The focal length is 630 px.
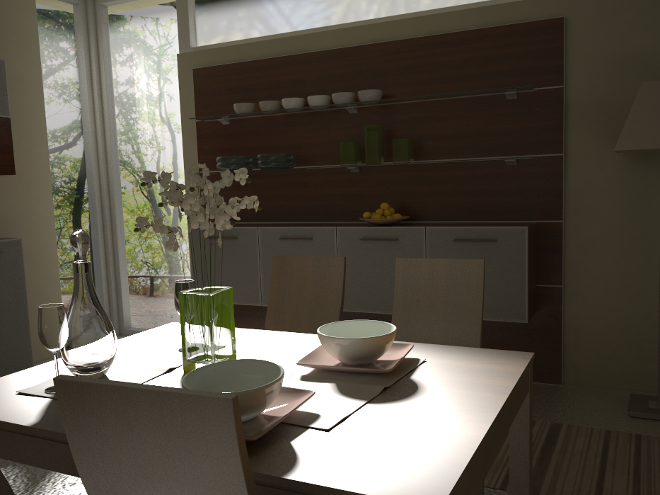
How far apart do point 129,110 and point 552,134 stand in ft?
11.7

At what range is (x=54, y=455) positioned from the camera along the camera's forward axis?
144 cm

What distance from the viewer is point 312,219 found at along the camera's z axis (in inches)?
182

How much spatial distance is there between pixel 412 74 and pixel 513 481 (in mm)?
2932

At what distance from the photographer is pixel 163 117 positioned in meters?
5.34

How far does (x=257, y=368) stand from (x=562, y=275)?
2.86 meters

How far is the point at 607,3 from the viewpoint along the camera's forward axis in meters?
3.65

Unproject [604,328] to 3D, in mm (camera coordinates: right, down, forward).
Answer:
(1690, 497, 3842)

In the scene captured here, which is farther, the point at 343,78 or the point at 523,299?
the point at 343,78

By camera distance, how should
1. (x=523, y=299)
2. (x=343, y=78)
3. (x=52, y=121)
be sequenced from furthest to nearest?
(x=52, y=121), (x=343, y=78), (x=523, y=299)

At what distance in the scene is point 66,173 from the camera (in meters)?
5.35

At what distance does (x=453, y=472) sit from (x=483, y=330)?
10.2ft

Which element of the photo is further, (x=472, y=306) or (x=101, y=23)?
(x=101, y=23)

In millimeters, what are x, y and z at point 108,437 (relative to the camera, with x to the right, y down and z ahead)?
(-370, 318, 1048)

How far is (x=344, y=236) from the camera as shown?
4.14m

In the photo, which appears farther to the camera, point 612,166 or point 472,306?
point 612,166

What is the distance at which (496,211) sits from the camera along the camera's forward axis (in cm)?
402

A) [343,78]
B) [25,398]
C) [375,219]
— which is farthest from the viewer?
[343,78]

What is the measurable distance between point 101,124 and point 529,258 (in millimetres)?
3908

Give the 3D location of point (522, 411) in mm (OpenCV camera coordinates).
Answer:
(580, 495, 1880)

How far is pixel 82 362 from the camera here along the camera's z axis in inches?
68.6

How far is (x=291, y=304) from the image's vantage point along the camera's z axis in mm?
2709

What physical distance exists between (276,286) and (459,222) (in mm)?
1786
